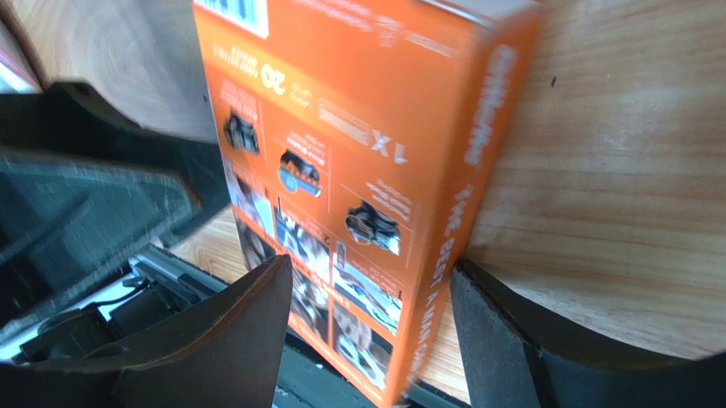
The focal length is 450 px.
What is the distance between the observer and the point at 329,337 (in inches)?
7.39

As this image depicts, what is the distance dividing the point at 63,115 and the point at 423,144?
206 millimetres

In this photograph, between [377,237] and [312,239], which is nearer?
[377,237]

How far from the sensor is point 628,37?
0.274 feet

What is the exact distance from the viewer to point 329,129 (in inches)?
4.71

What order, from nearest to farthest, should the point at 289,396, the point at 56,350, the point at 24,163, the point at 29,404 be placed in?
the point at 29,404, the point at 24,163, the point at 289,396, the point at 56,350

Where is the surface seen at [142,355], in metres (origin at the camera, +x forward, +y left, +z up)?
(0.067, 0.033, -0.023)

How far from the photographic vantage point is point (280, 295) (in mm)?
130

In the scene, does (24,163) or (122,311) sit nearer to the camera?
(24,163)

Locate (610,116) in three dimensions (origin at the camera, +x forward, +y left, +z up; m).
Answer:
(0.093, -0.052, 0.019)

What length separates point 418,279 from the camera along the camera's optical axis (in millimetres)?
126

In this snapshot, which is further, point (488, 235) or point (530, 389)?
point (488, 235)

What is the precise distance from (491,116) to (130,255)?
128 mm

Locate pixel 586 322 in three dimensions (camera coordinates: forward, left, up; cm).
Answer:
(12.4, -6.3, -3.4)

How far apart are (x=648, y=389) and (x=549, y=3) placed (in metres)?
0.076

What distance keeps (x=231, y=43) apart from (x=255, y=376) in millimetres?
94

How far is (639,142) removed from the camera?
91 millimetres

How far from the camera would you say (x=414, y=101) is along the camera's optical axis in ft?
0.312

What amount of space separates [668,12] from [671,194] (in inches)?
1.44

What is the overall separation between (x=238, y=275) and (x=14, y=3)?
31.1 centimetres

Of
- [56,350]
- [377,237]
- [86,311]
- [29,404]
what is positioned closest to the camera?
[29,404]

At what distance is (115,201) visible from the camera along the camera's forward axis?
15.1 cm

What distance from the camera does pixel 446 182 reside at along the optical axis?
4.06 inches
